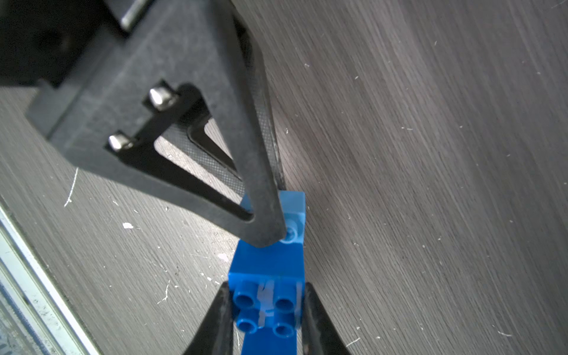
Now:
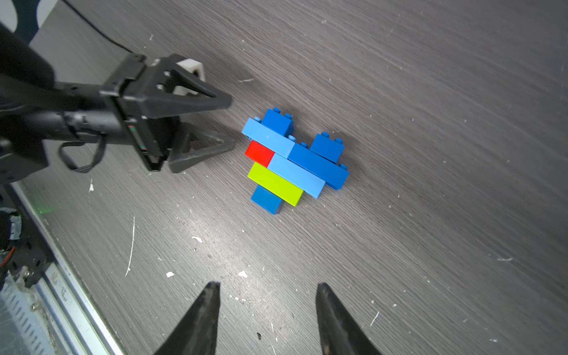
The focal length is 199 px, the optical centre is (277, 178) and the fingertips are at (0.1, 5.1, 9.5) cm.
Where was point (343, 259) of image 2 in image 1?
[346, 281]
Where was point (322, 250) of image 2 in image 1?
[327, 263]
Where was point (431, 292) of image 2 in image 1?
[418, 338]
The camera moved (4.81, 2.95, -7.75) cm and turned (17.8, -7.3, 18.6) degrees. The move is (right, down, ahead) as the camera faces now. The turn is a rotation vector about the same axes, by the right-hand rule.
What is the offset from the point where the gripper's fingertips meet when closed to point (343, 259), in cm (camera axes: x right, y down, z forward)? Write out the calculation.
Same point in image 1: (346, 281)
Lens distortion: small
Without the rotation = (346, 281) rotated by (-17.8, 7.3, -18.6) degrees = (449, 344)
Disparity in x = 449 − 343 = 106 px
Pixels from centre = 449 − 277 = 172 px
Depth = (focal length × move right − pixels from centre × move ahead) / disparity = (199 × 4.81 − 172 × (-7.75)) / 106 = (957.19 − (-1333)) / 106 = 2290.19 / 106 = 21.6 cm
Right of the camera ≈ 7.2 cm
Down from the camera ≈ 8.2 cm
Offset = (right, down, depth) − fingertips = (7.2, 8.2, 21.6) − (0.1, 5.1, 9.5) = (7.1, 3.1, 12.1) cm
Between the fingers? no
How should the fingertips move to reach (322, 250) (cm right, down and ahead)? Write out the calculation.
Same point in image 1: (327, 263)
Lens distortion: small
Without the rotation = (327, 263) rotated by (-17.8, 7.3, -18.6) degrees = (412, 324)
Disparity in x = 412 − 322 = 90 px
Pixels from centre = 412 − 277 = 135 px
Depth = (focal length × move right − pixels from centre × move ahead) / disparity = (199 × 4.81 − 135 × (-7.75)) / 90 = (957.19 − (-1046.25)) / 90 = 2003.44 / 90 = 22.3 cm
Right of the camera ≈ 5.1 cm
Down from the camera ≈ 7.5 cm
Offset = (right, down, depth) − fingertips = (5.1, 7.5, 22.3) − (0.1, 5.1, 9.5) = (5.0, 2.4, 12.8) cm
Between the fingers? no
